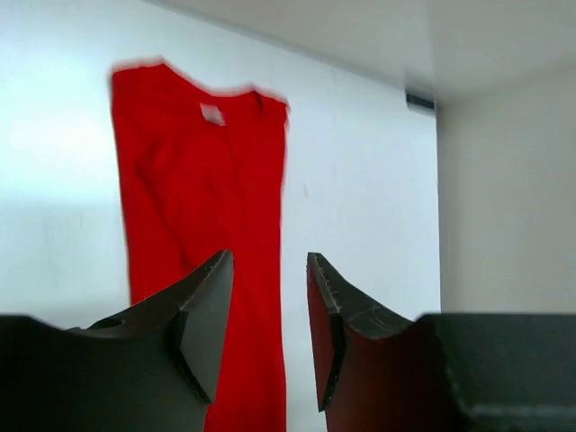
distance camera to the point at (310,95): 21.4 in
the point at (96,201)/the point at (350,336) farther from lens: the point at (96,201)
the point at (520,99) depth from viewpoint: 27.2 in
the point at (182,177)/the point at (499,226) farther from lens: the point at (499,226)
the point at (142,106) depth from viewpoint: 15.6 in
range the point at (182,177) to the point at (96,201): 3.8 in
